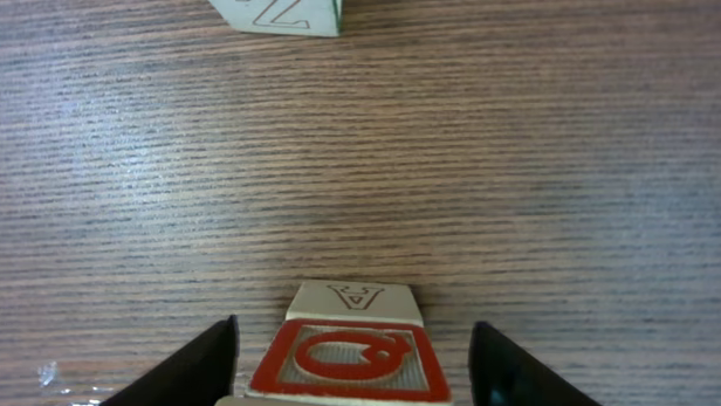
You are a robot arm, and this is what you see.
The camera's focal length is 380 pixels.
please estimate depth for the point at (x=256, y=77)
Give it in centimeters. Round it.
roughly 11 centimeters
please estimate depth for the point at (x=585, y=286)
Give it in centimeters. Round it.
roughly 11 centimeters
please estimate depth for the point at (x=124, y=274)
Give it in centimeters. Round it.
roughly 11 centimeters
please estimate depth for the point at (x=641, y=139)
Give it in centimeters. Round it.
roughly 11 centimeters
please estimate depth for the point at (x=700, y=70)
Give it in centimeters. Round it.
roughly 11 centimeters
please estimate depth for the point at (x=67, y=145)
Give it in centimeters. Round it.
roughly 11 centimeters
